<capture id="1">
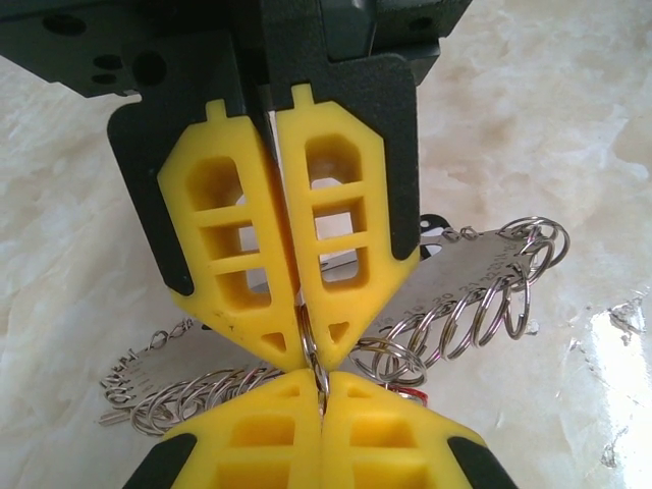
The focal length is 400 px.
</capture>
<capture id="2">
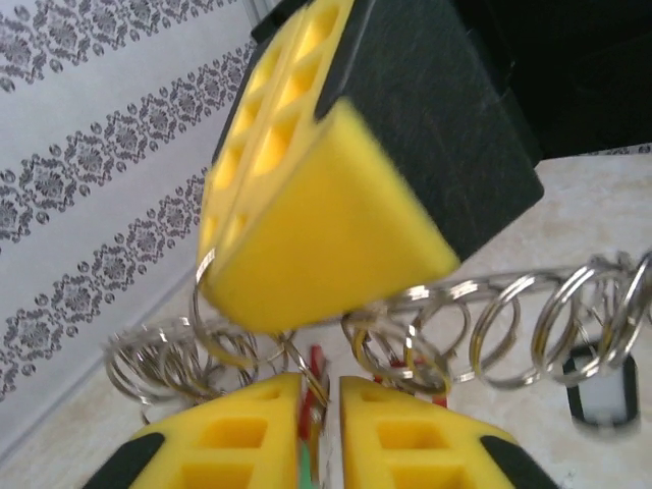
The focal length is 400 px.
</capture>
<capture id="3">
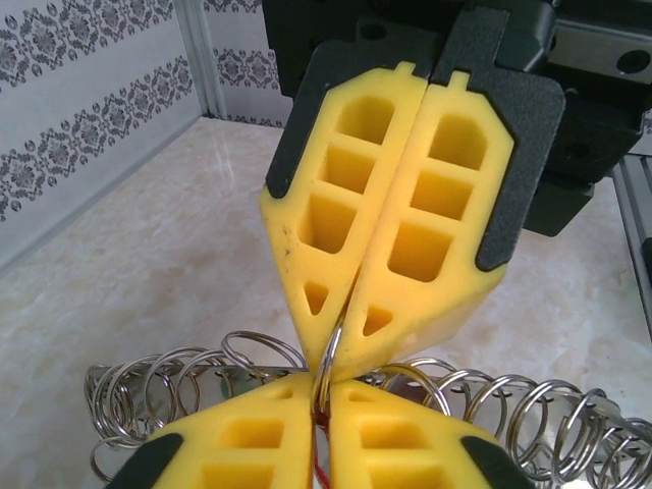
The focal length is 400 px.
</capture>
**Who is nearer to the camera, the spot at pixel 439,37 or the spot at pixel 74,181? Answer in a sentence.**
The nearer one is the spot at pixel 439,37.

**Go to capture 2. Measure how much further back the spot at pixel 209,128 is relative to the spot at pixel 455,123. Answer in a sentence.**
The spot at pixel 209,128 is farther by 59.2 centimeters.

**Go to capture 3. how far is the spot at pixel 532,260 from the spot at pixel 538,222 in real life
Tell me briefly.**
About 38.1 centimeters apart.

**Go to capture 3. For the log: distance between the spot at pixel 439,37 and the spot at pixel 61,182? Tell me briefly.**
Best guess: 63.6 centimeters.

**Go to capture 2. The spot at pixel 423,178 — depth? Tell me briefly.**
About 6.2 centimeters.

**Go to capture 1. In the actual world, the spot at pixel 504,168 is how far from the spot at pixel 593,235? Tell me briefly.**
Just about 6.2 centimeters.

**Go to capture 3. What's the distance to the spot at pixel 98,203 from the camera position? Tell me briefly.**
59.0 centimeters, roughly.

